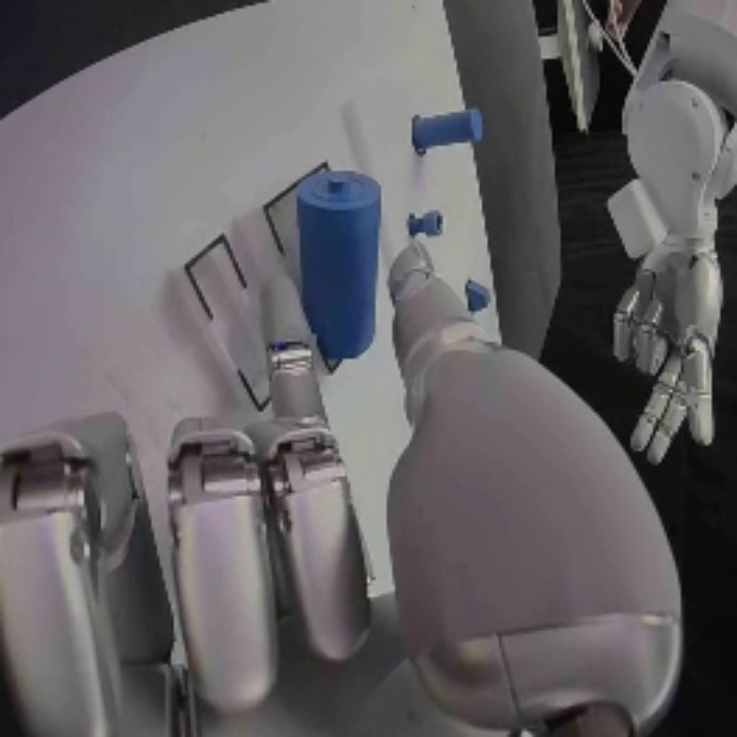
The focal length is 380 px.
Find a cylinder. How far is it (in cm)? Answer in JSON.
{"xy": [334, 211], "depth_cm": 12.4}
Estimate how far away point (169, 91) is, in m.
0.111
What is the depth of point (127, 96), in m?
0.099
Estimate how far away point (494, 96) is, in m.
0.360
